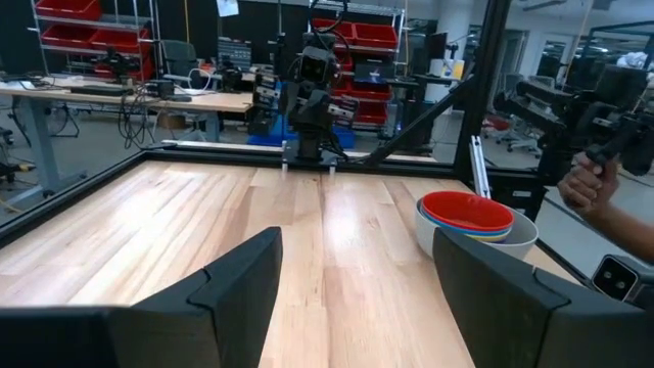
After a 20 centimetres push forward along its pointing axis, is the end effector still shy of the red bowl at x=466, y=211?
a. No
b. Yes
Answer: b
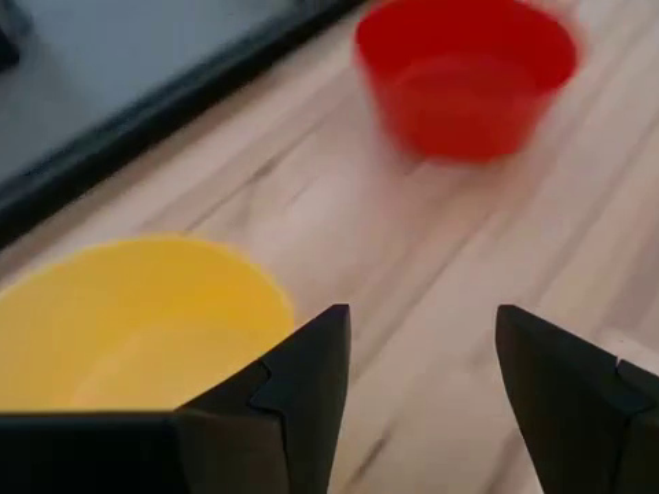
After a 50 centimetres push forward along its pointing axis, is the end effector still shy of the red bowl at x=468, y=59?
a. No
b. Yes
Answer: a
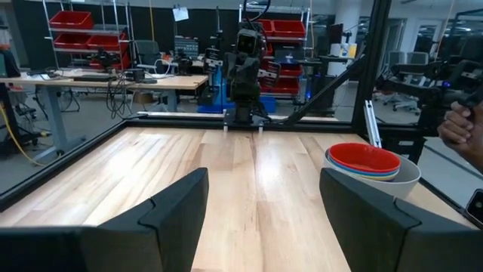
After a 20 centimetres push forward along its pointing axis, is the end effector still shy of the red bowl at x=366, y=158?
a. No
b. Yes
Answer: b
